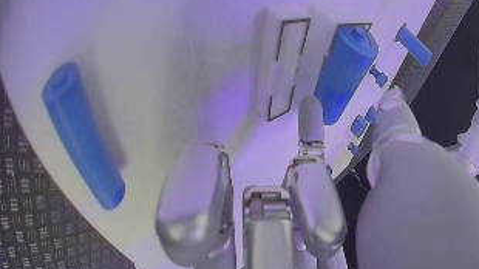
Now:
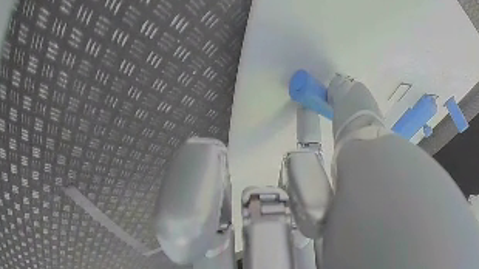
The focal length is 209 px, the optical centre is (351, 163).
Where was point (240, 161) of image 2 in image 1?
[121, 225]
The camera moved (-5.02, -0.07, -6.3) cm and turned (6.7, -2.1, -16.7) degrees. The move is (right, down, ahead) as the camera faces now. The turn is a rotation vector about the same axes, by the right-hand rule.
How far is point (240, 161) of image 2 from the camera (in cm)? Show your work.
In image 1: (121, 225)
Lens distortion: too large to triangulate
Depth ~ 13.8 cm
